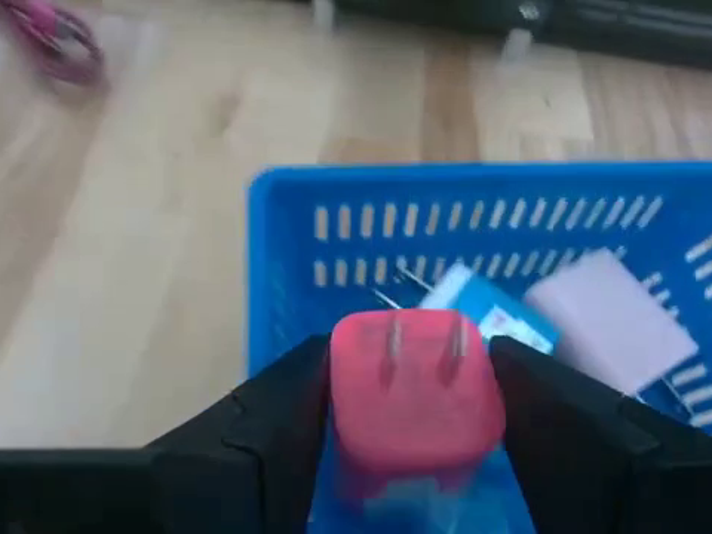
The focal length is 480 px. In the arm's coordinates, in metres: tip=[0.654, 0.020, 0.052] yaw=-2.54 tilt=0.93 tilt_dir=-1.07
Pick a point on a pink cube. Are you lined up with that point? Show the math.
Pink cube: at (411, 389)
Spot straight below the gripper: (411, 351)
Error right in the picture ≈ -0.003 m
Error up in the picture ≈ -0.014 m
Picture right, in the arm's axes = (cos(yaw), sin(yaw)) = (cos(-2.54), sin(-2.54)) = (-0.824, -0.566)
Picture up, in the arm's axes = (-sin(yaw), cos(yaw)) = (0.566, -0.824)
Move = error right × picture right + error up × picture up = -0.003 × (-0.824, -0.566) + (-0.014) × (0.566, -0.824) = (-0.005, 0.013) m
Goal = tip + move = (0.654, 0.020) + (-0.005, 0.013) = (0.649, 0.033) m
Distance to move = √((-0.005)² + 0.013²) = 0.014 m
Lined up (within 0.02 m)? 0.014 < 0.02, so yes
